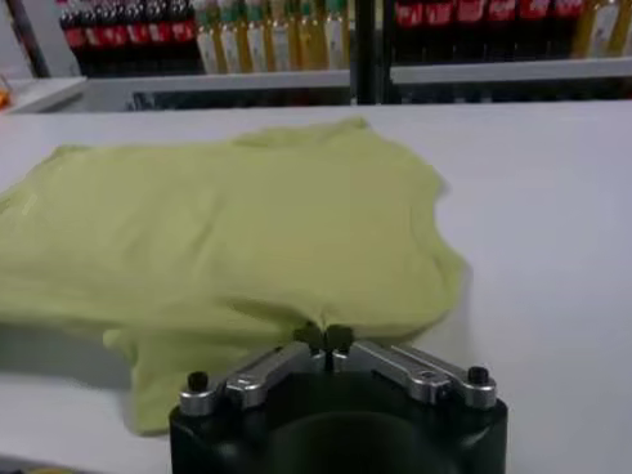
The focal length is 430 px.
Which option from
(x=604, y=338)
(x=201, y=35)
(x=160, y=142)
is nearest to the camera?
(x=604, y=338)

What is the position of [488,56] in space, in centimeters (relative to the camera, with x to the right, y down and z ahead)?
(42.7, -44.7, 105.9)

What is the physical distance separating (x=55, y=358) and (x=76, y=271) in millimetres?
103

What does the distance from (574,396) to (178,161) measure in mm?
491

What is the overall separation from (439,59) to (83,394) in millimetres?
1085

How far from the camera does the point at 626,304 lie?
0.989 ft

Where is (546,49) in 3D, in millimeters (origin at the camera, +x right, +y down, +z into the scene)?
(553, -449, 1026)

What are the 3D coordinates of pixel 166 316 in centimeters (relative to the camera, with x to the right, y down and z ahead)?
(-10.8, 5.7, 30.7)

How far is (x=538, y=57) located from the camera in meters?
1.03

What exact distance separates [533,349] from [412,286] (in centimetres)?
9.4

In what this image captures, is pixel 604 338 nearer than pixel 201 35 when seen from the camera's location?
Yes

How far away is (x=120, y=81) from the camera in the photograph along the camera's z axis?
1266 millimetres

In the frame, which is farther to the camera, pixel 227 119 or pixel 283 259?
pixel 227 119

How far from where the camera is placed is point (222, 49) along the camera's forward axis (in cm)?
118.6

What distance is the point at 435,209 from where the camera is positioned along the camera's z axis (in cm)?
42.1

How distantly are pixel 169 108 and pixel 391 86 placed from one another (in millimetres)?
776

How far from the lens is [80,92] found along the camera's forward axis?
3.431 feet

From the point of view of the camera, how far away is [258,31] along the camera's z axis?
3.718 feet

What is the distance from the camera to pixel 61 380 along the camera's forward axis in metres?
0.28

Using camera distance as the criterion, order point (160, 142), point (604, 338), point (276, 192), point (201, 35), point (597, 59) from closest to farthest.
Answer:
1. point (604, 338)
2. point (276, 192)
3. point (160, 142)
4. point (597, 59)
5. point (201, 35)

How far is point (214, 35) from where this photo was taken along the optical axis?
3.822 ft

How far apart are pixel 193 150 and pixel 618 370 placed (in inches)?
20.40

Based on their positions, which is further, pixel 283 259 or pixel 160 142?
pixel 160 142
